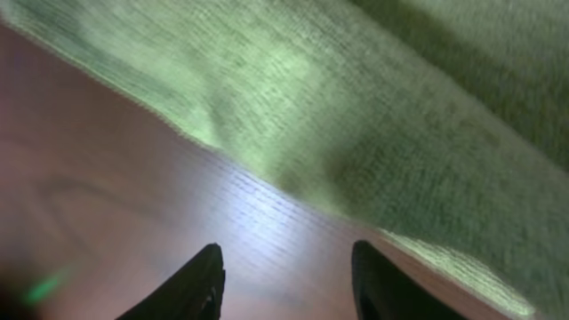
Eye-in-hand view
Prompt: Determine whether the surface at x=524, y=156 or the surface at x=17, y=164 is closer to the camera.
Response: The surface at x=524, y=156.

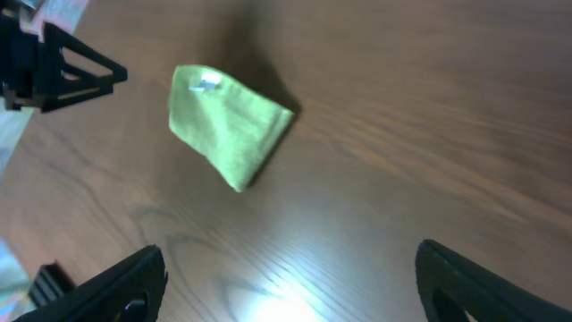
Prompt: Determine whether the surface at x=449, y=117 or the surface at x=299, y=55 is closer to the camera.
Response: The surface at x=449, y=117.

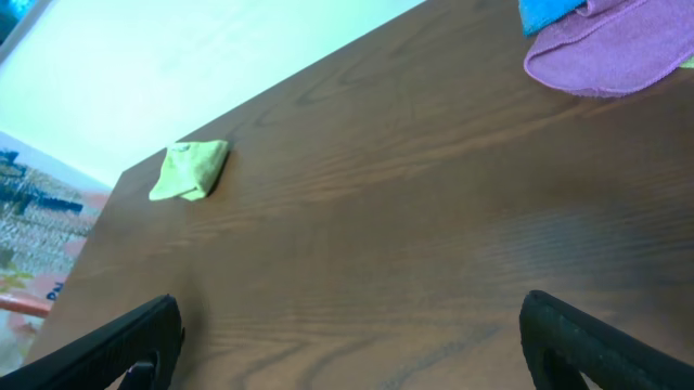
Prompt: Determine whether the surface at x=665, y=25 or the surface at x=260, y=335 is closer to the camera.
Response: The surface at x=665, y=25.

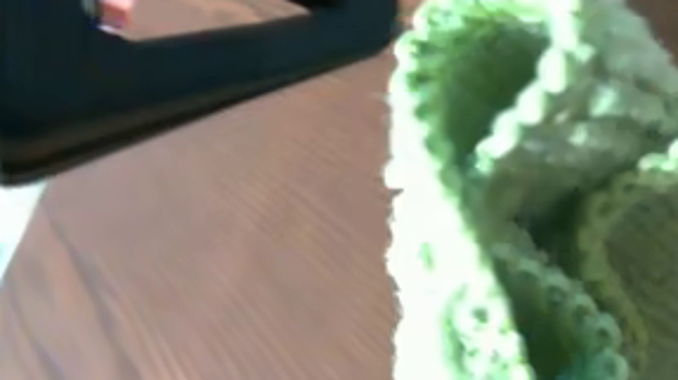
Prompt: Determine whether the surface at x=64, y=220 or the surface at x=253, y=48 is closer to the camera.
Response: The surface at x=253, y=48.

